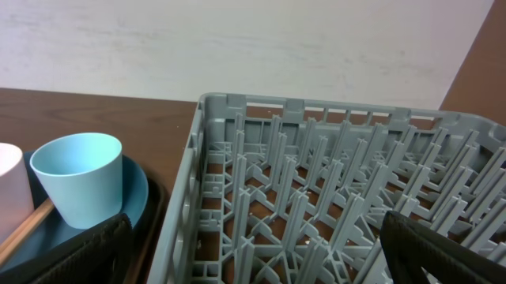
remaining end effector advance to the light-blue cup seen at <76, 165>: 16.9 cm
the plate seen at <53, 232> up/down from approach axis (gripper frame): Down by 12.5 cm
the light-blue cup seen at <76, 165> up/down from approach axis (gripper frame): Down by 6.9 cm
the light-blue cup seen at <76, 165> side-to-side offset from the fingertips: Left by 19.2 cm
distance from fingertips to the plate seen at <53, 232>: 27.2 cm
